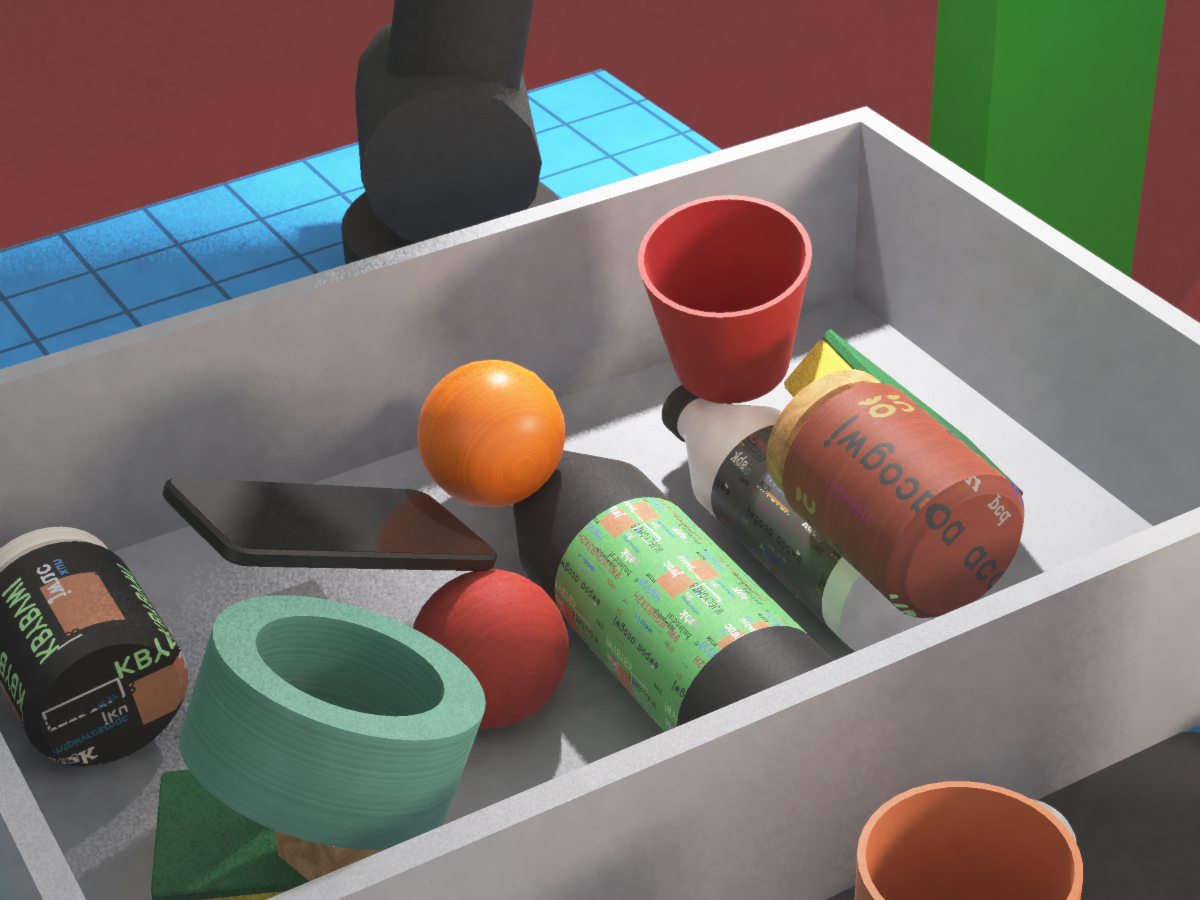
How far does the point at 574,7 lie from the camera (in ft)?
10.648

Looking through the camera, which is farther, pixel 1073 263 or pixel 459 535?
pixel 1073 263

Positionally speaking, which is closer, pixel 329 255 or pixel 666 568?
pixel 666 568

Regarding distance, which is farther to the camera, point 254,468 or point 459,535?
point 254,468

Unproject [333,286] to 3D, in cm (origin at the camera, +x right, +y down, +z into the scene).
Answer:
(-13.6, -8.3, 111.0)

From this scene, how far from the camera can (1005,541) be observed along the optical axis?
0.951m

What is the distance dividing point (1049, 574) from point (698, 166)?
1.266 feet

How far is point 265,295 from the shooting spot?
110.0cm

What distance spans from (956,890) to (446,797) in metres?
0.200

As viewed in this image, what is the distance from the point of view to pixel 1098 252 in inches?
89.18

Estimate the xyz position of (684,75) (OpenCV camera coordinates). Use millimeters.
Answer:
(118, -524, 3047)

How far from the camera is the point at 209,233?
4.582ft

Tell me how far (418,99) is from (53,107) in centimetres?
193.5

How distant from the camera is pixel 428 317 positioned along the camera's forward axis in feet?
3.774

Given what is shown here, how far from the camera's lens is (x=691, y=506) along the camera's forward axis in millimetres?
1139

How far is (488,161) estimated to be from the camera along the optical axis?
1.256m

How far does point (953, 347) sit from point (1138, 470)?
0.153 metres
